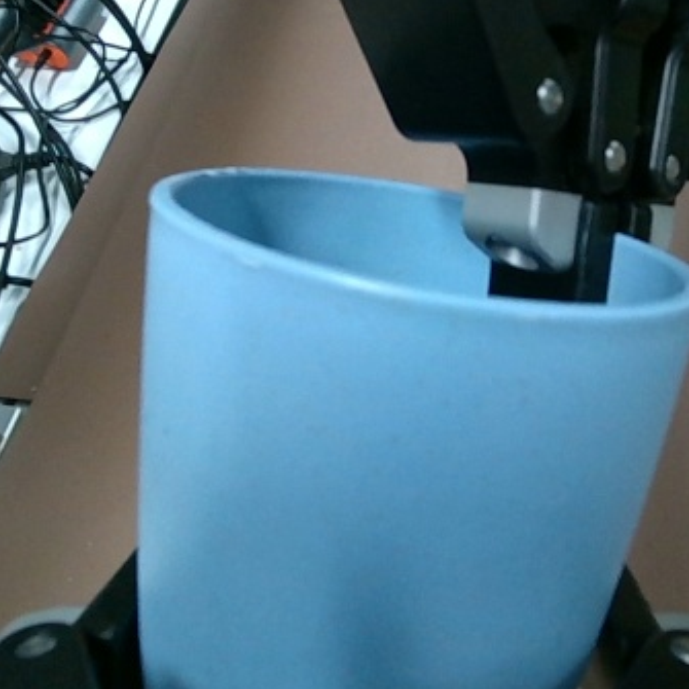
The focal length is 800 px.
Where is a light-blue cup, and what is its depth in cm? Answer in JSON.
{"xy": [400, 461], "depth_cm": 8.6}
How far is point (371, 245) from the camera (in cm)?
15.1
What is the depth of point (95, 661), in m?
0.115
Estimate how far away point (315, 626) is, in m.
0.093
